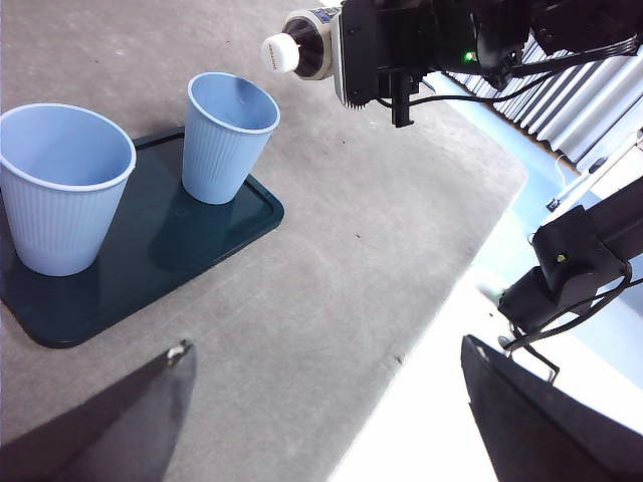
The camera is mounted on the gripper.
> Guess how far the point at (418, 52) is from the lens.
About 36.7 cm.
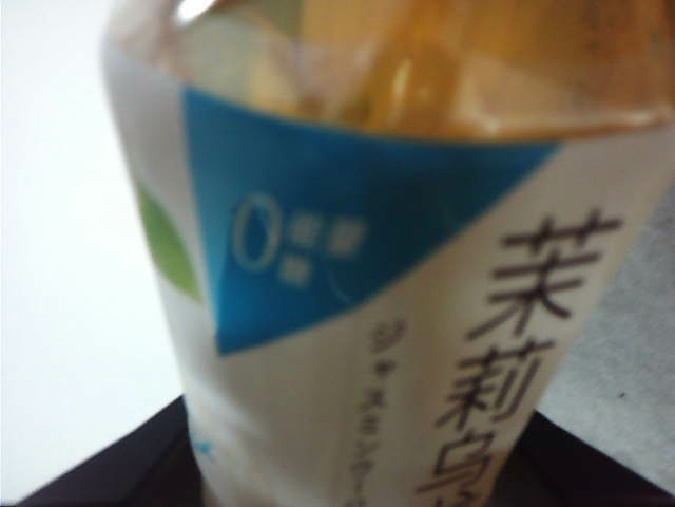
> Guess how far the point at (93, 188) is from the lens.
About 49.8 cm.
